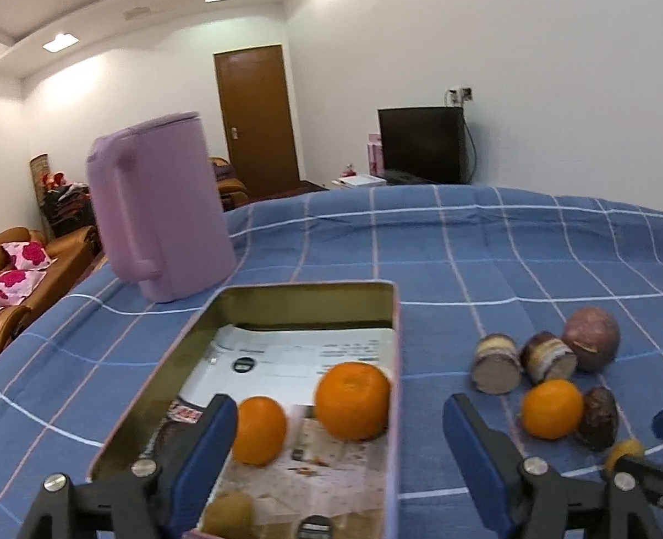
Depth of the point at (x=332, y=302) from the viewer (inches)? 10.6 inches
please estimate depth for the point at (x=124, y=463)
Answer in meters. 0.141 meters
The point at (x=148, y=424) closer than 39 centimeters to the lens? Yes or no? yes
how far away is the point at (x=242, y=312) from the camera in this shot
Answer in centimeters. 28.9 centimeters
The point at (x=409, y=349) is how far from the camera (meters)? 0.248 meters
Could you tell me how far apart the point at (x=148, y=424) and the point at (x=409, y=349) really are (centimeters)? 19.4 centimeters
